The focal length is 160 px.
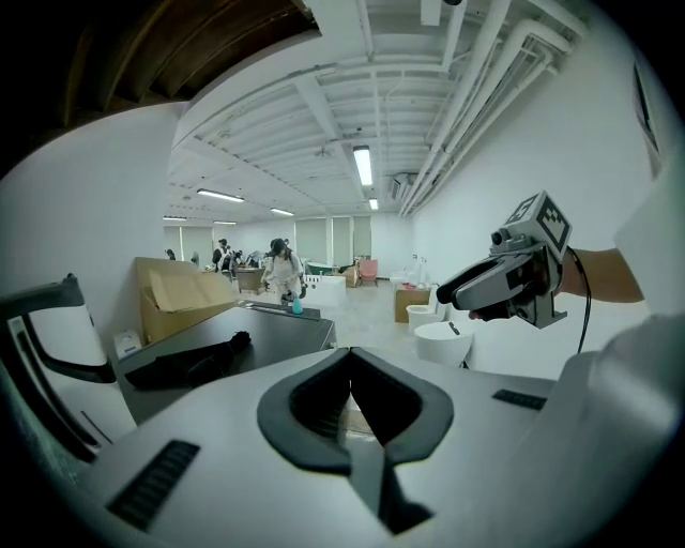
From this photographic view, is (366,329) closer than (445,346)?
No

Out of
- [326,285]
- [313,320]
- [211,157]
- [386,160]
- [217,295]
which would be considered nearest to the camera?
[313,320]

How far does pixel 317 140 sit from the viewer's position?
5.921 ft

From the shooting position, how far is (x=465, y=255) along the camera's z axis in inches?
72.73

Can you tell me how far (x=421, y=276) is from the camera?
3.967m

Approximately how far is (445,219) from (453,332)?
187.3 centimetres

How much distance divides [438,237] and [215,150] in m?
4.011

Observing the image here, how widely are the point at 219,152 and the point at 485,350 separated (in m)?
4.134

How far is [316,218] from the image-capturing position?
4684 millimetres

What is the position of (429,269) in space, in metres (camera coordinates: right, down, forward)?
(1.971, -0.052, 3.421)

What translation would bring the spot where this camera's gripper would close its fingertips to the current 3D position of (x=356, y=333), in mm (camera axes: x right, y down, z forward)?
(213, 960, 2414)

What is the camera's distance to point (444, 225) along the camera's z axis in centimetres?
252.7

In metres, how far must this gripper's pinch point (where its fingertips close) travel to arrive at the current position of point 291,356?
0.365

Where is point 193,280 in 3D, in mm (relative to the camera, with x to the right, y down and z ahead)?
(-896, 57, 755)

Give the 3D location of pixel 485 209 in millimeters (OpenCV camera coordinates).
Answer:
(1512, -665, 1324)

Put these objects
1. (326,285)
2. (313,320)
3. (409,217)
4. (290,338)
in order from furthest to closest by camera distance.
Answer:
1. (409,217)
2. (326,285)
3. (313,320)
4. (290,338)

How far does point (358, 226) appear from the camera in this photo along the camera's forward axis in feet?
15.436

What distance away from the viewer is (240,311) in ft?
2.125

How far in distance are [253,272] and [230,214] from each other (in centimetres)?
200.4

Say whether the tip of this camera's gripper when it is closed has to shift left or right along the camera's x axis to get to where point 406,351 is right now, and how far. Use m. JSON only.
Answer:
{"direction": "right", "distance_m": 0.870}

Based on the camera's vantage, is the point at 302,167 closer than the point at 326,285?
Yes

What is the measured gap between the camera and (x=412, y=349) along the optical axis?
2070 millimetres

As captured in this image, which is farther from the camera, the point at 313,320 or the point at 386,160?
the point at 386,160

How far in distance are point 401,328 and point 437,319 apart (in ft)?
2.085

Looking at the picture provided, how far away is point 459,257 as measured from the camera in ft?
6.574

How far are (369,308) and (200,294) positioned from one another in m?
3.128

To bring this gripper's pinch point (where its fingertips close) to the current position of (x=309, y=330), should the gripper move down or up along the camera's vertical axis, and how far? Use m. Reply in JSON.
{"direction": "down", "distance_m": 0.152}
